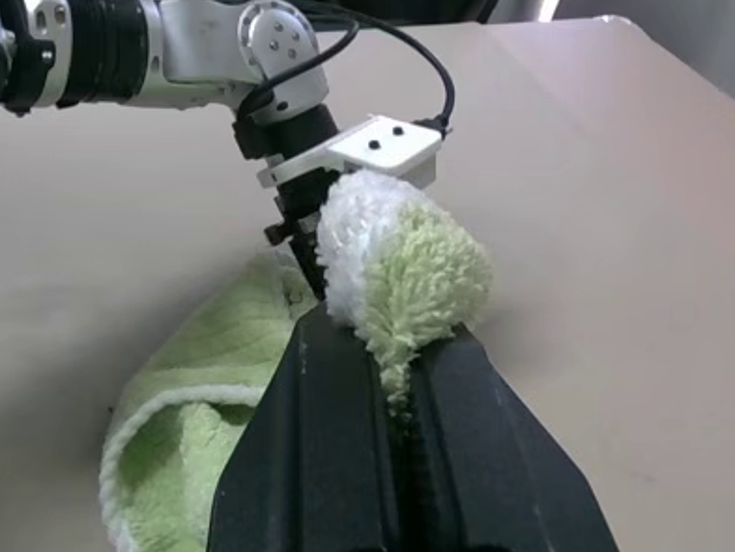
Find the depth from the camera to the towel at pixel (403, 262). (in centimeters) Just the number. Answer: 8.3
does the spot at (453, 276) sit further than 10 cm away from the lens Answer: No.
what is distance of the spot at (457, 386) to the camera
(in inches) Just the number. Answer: 2.9
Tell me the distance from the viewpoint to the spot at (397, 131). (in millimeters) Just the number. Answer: 389
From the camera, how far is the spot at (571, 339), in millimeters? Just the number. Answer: 458
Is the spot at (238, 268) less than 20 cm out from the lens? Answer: No.
